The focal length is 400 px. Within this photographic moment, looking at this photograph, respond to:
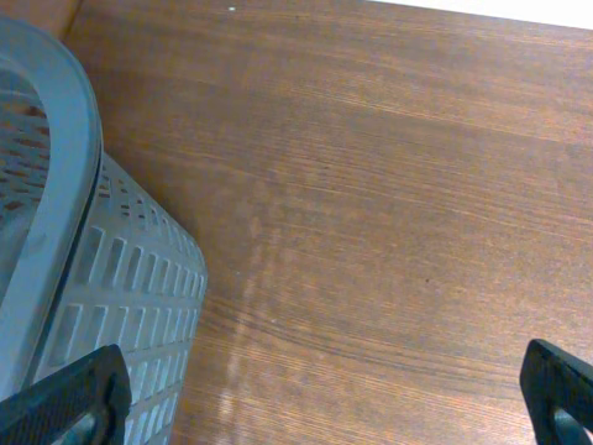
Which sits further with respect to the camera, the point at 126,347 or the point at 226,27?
the point at 226,27

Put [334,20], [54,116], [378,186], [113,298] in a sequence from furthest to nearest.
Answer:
[334,20] → [378,186] → [113,298] → [54,116]

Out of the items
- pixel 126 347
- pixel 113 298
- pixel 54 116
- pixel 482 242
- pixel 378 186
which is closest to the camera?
pixel 54 116

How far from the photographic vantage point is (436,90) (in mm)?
447

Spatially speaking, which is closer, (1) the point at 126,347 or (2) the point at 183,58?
(1) the point at 126,347

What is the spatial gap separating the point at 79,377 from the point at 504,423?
0.388 m

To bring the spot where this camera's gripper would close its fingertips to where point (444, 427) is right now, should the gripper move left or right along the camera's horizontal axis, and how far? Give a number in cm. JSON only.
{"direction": "right", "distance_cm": 13.0}

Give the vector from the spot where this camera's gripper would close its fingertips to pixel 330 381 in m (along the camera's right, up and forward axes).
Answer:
(0.027, -0.120, 0.291)

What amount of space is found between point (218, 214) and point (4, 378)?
312 millimetres

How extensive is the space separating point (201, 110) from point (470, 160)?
1.032 feet

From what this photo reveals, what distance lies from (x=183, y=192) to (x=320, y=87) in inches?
7.87

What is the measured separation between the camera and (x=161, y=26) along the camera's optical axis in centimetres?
53.3

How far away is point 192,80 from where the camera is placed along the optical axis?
50.3 cm

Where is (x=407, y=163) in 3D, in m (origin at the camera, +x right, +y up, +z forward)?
(0.121, 0.064, 0.430)

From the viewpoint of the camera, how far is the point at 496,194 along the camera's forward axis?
1.331 feet

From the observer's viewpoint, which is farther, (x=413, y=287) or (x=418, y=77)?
(x=418, y=77)

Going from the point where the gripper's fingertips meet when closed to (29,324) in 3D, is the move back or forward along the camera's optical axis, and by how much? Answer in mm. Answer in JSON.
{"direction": "forward", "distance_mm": 54}

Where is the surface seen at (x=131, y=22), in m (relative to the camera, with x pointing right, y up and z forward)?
(-0.216, 0.262, 0.542)

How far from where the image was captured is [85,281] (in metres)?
0.199

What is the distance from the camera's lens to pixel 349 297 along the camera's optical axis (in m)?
0.404

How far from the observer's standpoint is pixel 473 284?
1.268 feet

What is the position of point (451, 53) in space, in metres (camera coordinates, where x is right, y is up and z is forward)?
(0.182, 0.198, 0.456)

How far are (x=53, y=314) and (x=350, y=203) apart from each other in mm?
315

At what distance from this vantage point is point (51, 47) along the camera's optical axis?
0.581 feet

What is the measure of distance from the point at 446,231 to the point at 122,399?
36.6 cm

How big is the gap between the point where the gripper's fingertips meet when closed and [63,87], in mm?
156

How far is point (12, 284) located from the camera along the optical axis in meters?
0.154
